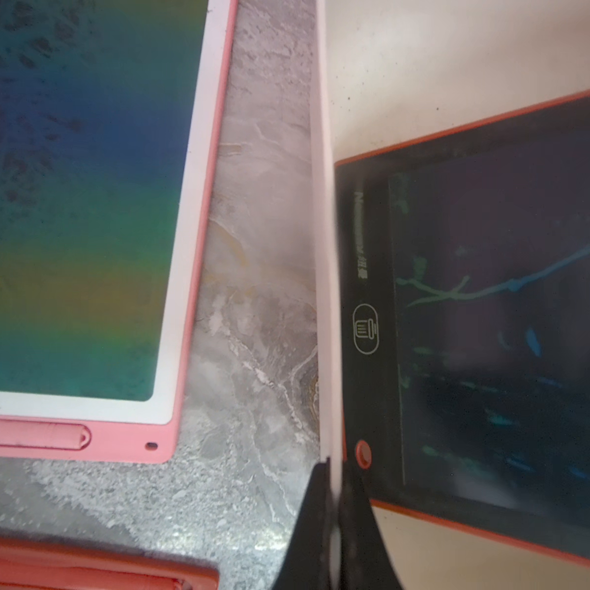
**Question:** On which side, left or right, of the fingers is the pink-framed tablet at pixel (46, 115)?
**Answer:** left

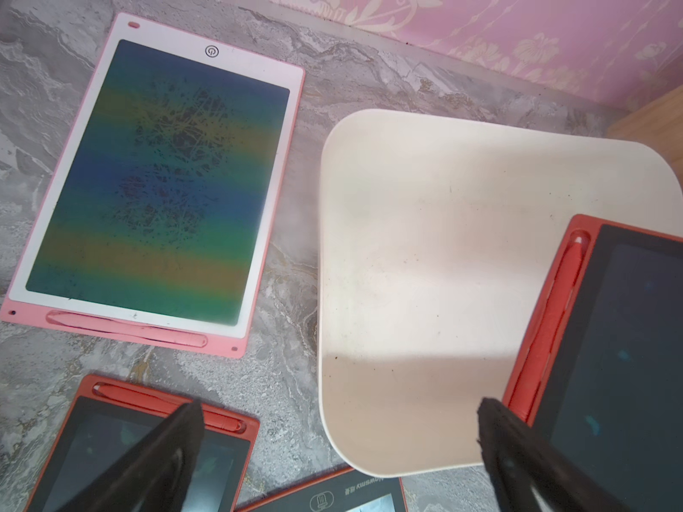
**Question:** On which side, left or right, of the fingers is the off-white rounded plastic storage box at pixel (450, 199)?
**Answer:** right

